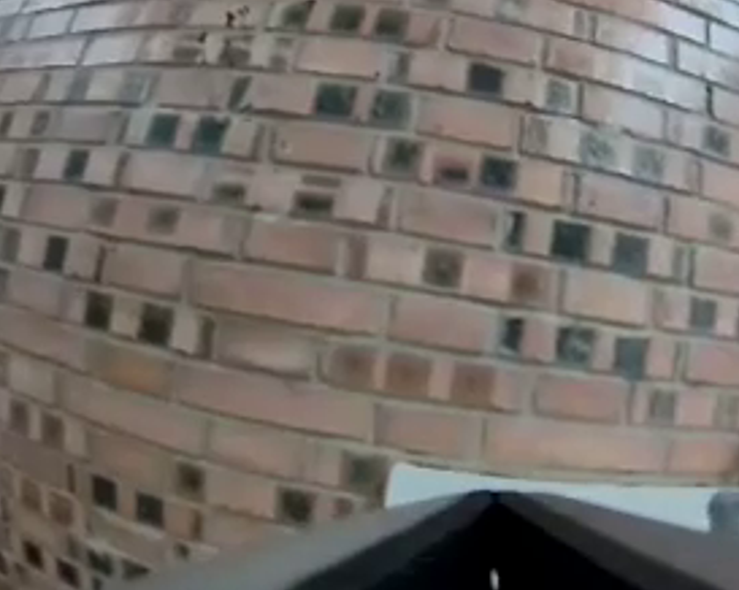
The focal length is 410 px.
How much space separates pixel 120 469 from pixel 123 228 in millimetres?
305

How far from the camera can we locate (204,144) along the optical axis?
0.495 metres

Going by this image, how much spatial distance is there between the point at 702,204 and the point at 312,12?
562 mm

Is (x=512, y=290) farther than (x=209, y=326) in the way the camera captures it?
No

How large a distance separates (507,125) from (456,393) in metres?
0.317

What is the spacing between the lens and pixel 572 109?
1.392ft

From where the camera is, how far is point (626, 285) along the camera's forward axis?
40.8 cm

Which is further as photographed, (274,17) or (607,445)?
(274,17)

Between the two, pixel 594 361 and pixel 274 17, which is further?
pixel 274 17

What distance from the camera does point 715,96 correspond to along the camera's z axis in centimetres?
38.8

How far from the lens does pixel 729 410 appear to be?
379 mm

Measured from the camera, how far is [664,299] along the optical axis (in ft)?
1.310

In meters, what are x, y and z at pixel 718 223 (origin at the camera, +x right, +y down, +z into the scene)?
(0.431, -0.093, 0.387)

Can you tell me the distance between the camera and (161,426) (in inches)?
19.35

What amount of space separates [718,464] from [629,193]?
378 mm

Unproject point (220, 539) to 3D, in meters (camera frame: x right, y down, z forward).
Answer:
(-0.198, 0.302, 0.477)

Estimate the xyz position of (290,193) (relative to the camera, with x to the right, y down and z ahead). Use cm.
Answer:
(-9.2, -11.6, 47.4)

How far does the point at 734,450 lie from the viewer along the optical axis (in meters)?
0.375

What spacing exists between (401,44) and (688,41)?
0.401 meters

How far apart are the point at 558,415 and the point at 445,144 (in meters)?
0.340

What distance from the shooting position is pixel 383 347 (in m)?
0.452
